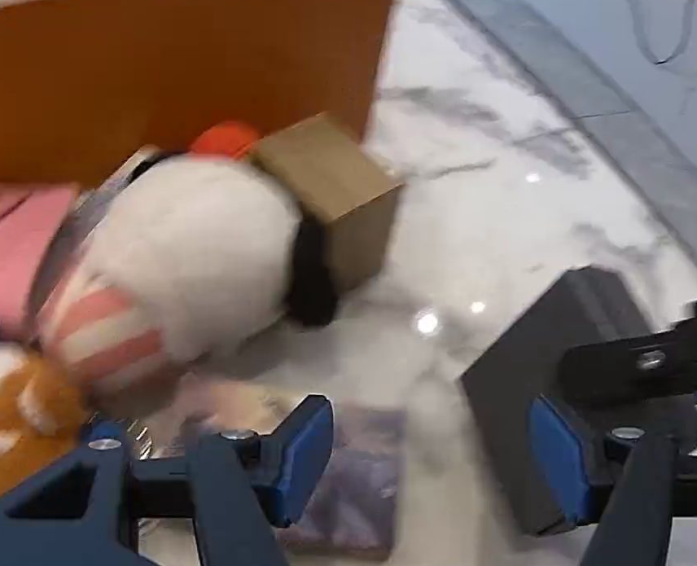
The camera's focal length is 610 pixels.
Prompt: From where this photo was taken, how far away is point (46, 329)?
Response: 23.0 centimetres

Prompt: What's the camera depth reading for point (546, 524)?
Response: 20.1 centimetres

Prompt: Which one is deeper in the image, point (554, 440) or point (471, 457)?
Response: point (471, 457)

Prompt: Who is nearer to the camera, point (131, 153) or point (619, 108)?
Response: point (131, 153)

